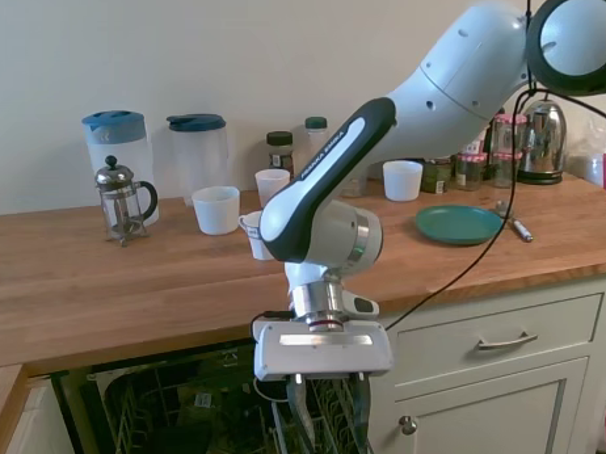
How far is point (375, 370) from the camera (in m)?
0.762
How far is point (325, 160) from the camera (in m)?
0.648
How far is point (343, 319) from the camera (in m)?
0.765
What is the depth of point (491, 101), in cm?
60.0
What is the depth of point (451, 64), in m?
0.590
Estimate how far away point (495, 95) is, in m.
0.596
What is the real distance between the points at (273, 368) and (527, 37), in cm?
50.2
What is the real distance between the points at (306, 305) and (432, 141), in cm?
28.9
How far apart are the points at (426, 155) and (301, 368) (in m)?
0.325
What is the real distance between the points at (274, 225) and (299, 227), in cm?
3.6
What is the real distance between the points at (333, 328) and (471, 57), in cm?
40.5
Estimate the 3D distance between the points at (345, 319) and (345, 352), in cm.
4.9
